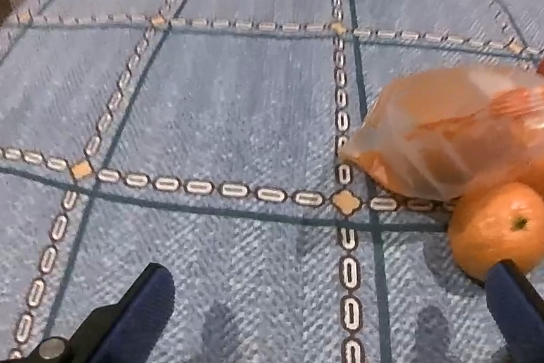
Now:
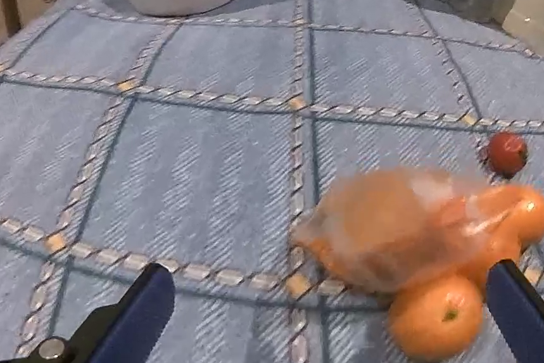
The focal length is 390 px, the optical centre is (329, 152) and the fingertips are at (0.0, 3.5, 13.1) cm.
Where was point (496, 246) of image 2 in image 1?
out of view
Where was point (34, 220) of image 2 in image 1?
[58, 151]
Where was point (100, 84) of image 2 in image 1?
[130, 20]
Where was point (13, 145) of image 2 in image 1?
[38, 84]
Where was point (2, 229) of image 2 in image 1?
[24, 163]
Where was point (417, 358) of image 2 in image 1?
[481, 278]
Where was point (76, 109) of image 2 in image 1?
[104, 45]
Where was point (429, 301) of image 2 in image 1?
[494, 209]
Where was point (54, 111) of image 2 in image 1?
[81, 49]
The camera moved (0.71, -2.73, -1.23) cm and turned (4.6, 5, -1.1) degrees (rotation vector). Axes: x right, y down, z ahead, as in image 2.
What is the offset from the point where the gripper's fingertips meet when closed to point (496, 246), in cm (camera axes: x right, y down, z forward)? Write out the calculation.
Match in image 1: out of view, so can't triangulate
Depth by eye ~ 15.9 cm
Right of the camera ~ 7.4 cm
Down from the camera ~ 4.2 cm
From the fingertips = (right, down, depth) - fingertips = (7.4, 4.2, 15.9) - (0.0, 3.5, 13.1) = (7.4, 0.7, 2.8) cm
Between the fingers? no
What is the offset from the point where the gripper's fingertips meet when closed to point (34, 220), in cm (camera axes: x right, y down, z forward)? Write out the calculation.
Match in image 1: (58, 151)
Lens distortion: too large to triangulate
Depth by eye ~ 16.3 cm
Right of the camera ~ -15.8 cm
Down from the camera ~ 3.6 cm
From the fingertips = (right, down, depth) - fingertips = (-15.8, 3.6, 16.3) - (0.0, 3.5, 13.1) = (-15.8, 0.1, 3.2) cm
Between the fingers? no
